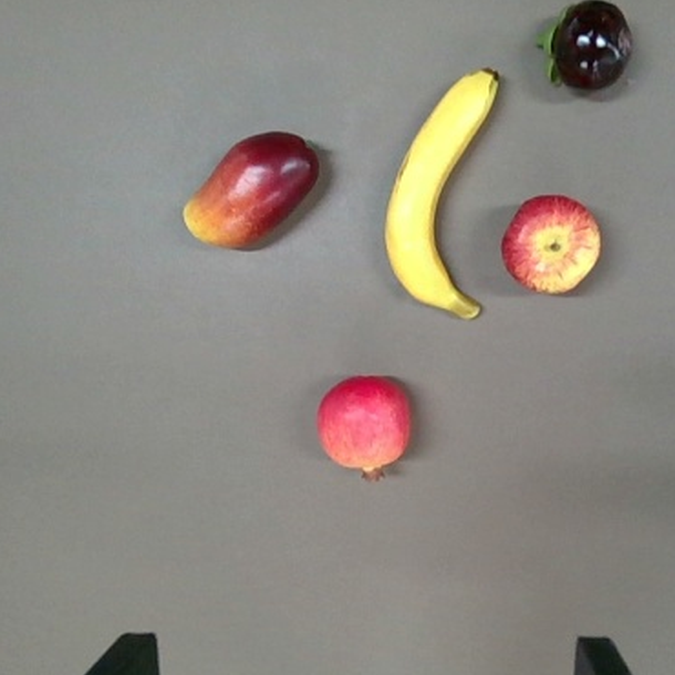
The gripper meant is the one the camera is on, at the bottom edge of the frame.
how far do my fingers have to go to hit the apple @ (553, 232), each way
11.4 cm right, then 15.7 cm up, then 36.9 cm forward
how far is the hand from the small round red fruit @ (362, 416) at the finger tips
roughly 40.4 cm
